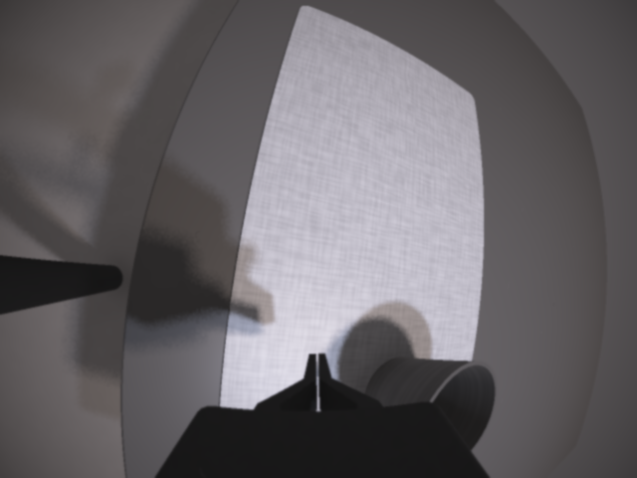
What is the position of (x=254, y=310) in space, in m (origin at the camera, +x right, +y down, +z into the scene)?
(-0.043, 0.048, 0.188)

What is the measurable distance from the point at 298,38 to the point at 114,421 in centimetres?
129.1

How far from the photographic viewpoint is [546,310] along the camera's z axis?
36.3cm

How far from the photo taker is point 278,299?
0.195 metres

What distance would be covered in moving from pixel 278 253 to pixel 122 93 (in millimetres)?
1216

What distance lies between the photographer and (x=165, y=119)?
3.172 ft

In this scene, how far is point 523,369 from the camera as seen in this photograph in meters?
0.322

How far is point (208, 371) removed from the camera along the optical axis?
0.563ft

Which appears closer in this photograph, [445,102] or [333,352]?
[333,352]

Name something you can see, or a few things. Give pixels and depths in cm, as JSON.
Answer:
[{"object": "cup", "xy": [455, 399], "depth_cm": 19.9}]

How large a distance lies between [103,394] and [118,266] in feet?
1.669

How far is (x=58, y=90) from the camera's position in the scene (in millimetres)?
763

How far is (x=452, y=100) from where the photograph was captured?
0.303 metres

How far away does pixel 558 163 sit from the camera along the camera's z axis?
45.5 centimetres

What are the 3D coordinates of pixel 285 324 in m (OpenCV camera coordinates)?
(-0.023, 0.060, 0.195)

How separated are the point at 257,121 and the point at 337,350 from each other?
0.185 meters

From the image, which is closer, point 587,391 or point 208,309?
point 208,309

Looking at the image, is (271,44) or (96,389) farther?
(96,389)
